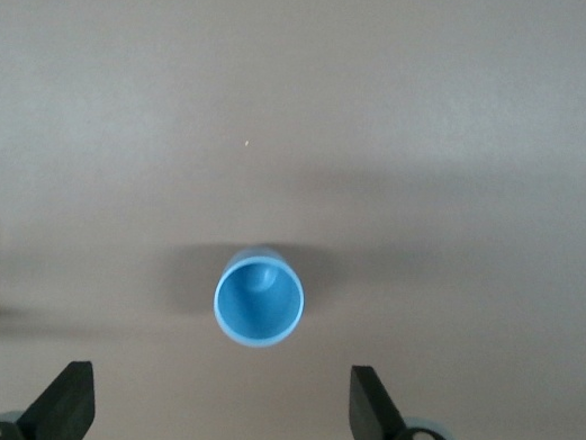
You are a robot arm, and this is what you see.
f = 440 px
### In this image, how far are the gripper's fingertips from the cup (cm)? Number only.
31.8

